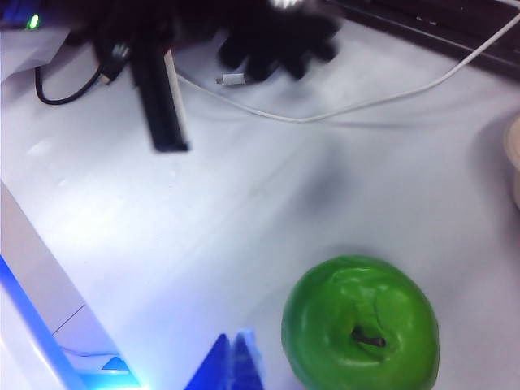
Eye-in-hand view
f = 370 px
How far apart are the jaw tips and the apple at pixel (360,329) (mm)? Reply in plain English. Answer: The distance from the fingertips to the apple at pixel (360,329) is 104 millimetres.
